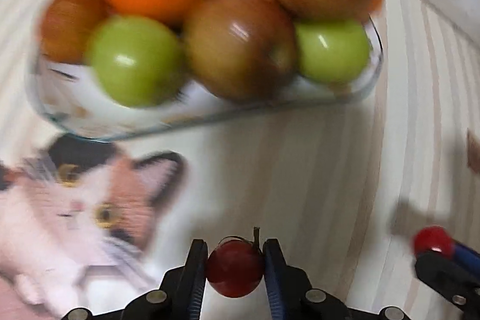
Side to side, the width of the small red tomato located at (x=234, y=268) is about 2.8 centimeters.
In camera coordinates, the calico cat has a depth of 15.0 centimeters.
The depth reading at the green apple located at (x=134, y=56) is 11.8 centimeters.
